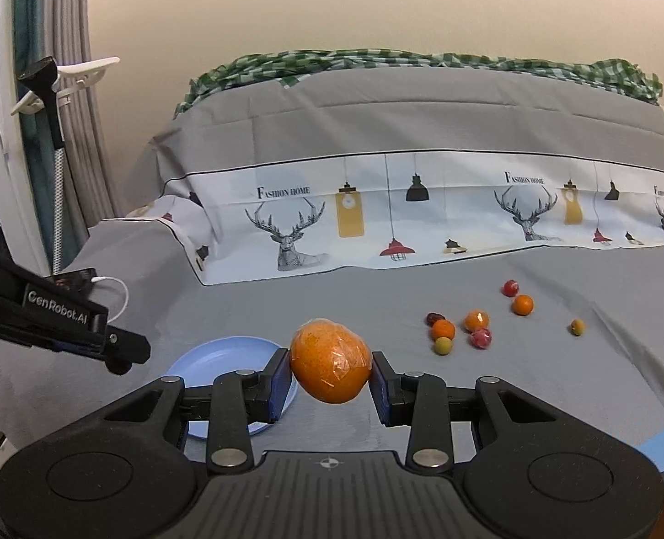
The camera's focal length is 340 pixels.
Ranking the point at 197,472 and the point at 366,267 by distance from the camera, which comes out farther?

point at 366,267

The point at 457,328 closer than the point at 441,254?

yes

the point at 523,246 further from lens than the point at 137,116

no

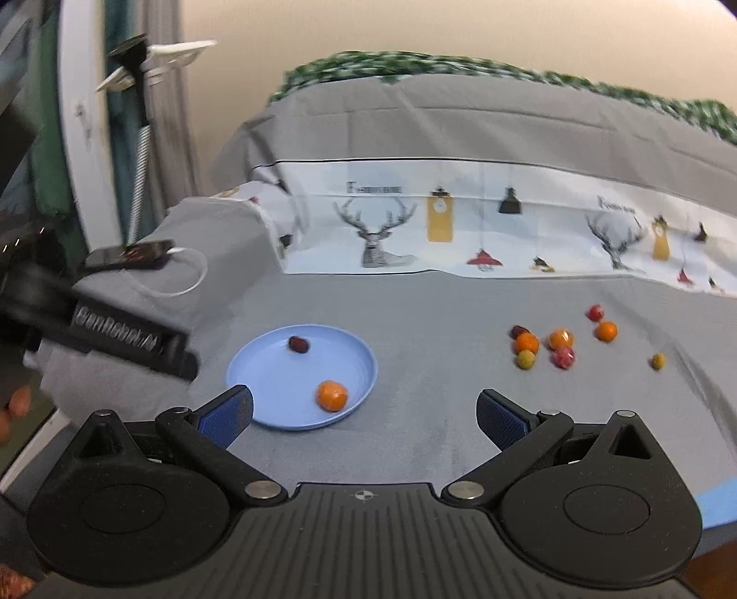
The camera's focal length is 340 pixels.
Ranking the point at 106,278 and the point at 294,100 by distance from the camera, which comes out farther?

point at 294,100

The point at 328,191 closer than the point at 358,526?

no

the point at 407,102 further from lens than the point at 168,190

no

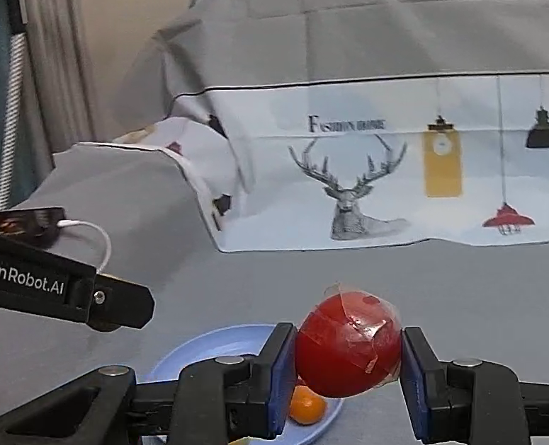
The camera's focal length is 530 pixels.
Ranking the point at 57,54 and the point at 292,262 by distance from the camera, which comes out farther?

point at 57,54

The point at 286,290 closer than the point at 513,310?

no

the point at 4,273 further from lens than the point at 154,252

no

